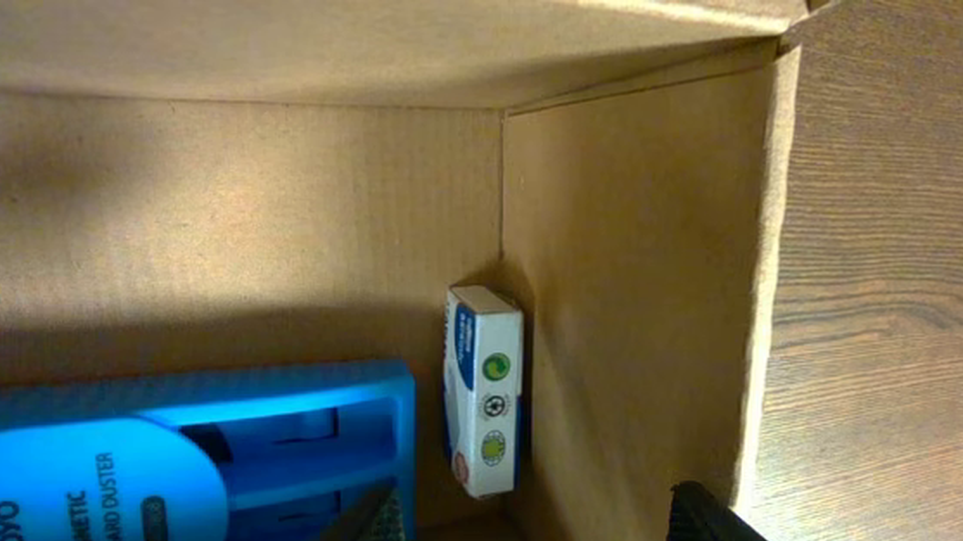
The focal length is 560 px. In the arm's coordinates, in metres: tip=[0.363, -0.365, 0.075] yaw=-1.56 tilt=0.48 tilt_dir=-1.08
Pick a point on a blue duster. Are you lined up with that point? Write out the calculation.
Blue duster: pixel (144, 502)
Where the gripper would land: (432, 377)
Gap right in the picture ≈ -0.067 m
Gap up in the picture ≈ -0.013 m
Picture right, in the arm's axes = (cos(yaw), sin(yaw)) = (cos(-1.56), sin(-1.56)) = (0.011, -1.000)
Picture up, in the arm's axes = (-sin(yaw), cos(yaw)) = (1.000, 0.011)
Move = gap right × picture right + gap up × picture up = -0.067 × (0.011, -1.000) + (-0.013) × (1.000, 0.011) = (-0.014, 0.067) m
New position = tip + move = (0.363, -0.365) + (-0.014, 0.067) = (0.349, -0.298) m
Distance to move = √((-0.014)² + 0.067²) = 0.068 m
Lined up (within 0.02 m)? 0.068 ≥ 0.02, so no
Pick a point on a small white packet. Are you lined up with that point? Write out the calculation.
Small white packet: pixel (484, 389)
Where the gripper would land: (432, 377)
Gap right in the picture ≈ 0.008 m
Gap up in the picture ≈ 0.002 m
Picture right, in the arm's axes = (cos(yaw), sin(yaw)) = (cos(-1.56), sin(-1.56)) = (0.011, -1.000)
Picture up, in the arm's axes = (-sin(yaw), cos(yaw)) = (1.000, 0.011)
Move = gap right × picture right + gap up × picture up = 0.008 × (0.011, -1.000) + 0.002 × (1.000, 0.011) = (0.002, -0.008) m
New position = tip + move = (0.363, -0.365) + (0.002, -0.008) = (0.365, -0.373) m
Distance to move = √(0.002² + (-0.008)²) = 0.008 m
Lined up (within 0.02 m)? 0.008 < 0.02, so yes
